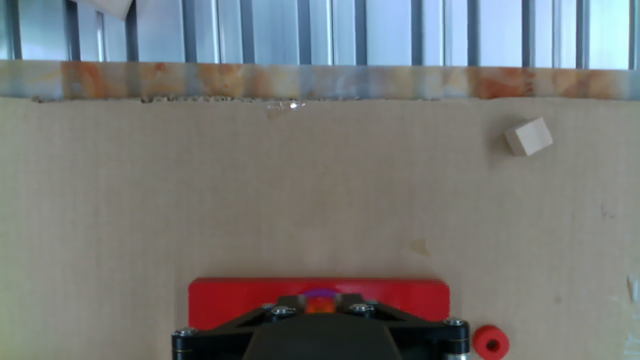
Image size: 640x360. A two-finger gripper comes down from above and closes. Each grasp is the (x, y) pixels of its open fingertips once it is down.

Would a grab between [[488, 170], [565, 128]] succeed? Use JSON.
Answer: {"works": true}

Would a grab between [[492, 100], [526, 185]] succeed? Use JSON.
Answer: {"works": true}

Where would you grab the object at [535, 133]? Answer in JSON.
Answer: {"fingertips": [[494, 151], [548, 123]]}

